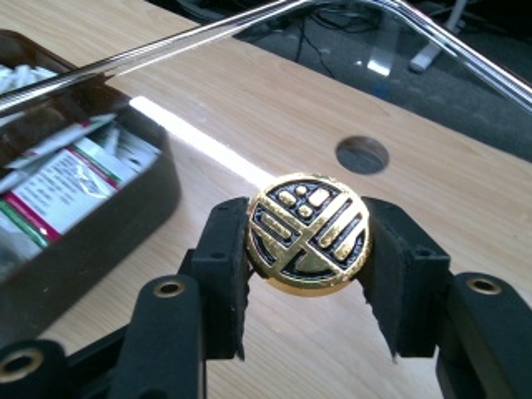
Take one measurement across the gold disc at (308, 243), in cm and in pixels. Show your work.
Actual size: about 3.0 cm
Edge pixels: (308, 175), (308, 295)
Size in pixels = 295 - 175 = 120 px
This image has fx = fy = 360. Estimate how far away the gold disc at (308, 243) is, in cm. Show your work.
Distance from the camera = focal length * actual size / size in pixels = 360 * 3.0 / 120 = 9.0 cm
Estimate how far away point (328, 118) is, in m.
0.36
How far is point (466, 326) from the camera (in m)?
0.06
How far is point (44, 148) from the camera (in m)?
0.26
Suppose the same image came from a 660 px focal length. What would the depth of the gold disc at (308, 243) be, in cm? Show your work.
Distance from the camera = focal length * actual size / size in pixels = 660 * 3.0 / 120 = 16.5 cm
